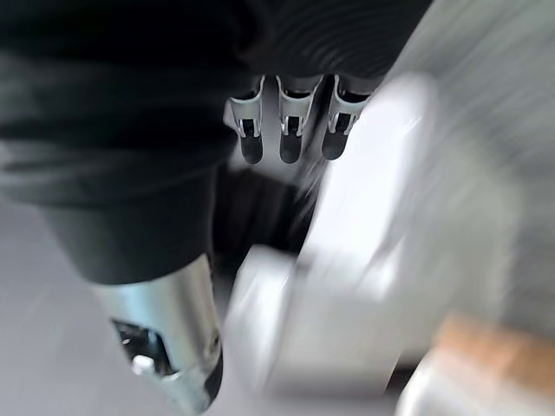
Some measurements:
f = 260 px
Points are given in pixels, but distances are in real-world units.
1. Now find how far pixel (180, 178) is from pixel (98, 250). Reply in plain English.
Straight line: 0.031 m.
2. Pixel (180, 178) and pixel (179, 316): which one is nearer to the camera? Reply in plain English.
It looks like pixel (180, 178) is nearer.
3. Tell me which of pixel (146, 211) and pixel (519, 392) is more distant from the lens. Reply in plain English.
It would be pixel (519, 392).
4. How far does the camera sit from pixel (98, 250)? Reply in plain English.
Estimated at 0.071 m.
